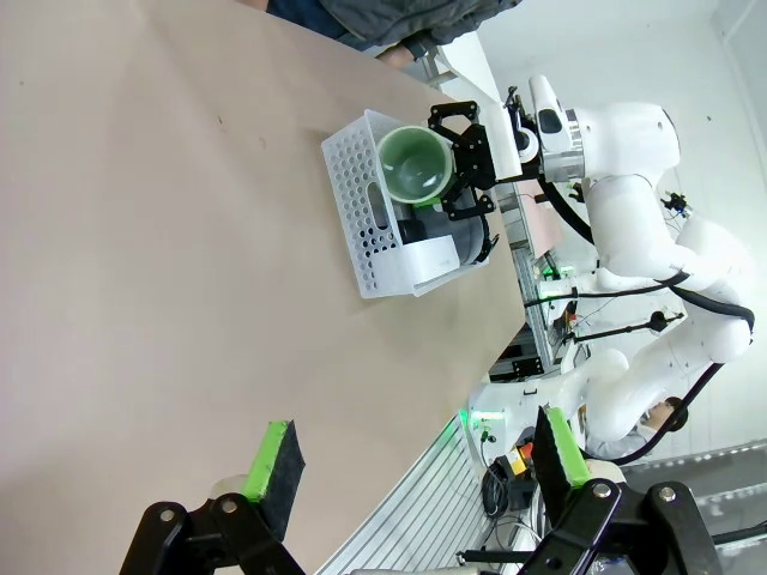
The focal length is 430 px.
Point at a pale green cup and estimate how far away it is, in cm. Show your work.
Pixel: (416, 158)
Opposite edges: (407, 126), (427, 199)
Size in the image = √((427 − 407)² + (199 − 126)²) = 76 px
Physical size ≈ 9.0 cm
Depth = focal length × physical size / size in the image = 430 × 9.0 / 76 = 50.9 cm
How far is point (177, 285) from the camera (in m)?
0.305
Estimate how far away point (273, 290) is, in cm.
38.9
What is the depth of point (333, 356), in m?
0.442
